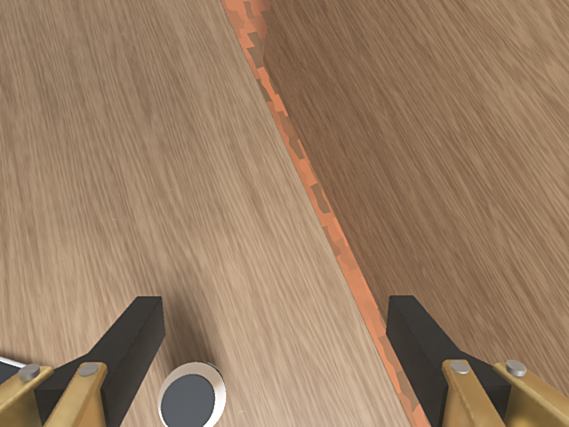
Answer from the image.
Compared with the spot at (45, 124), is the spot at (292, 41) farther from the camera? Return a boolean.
True
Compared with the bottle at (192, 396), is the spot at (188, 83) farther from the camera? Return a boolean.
True
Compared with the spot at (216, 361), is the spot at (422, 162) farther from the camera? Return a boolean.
True
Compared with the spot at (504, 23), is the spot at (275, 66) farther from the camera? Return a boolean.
True
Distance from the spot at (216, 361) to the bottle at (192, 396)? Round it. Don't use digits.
Eleven centimetres.
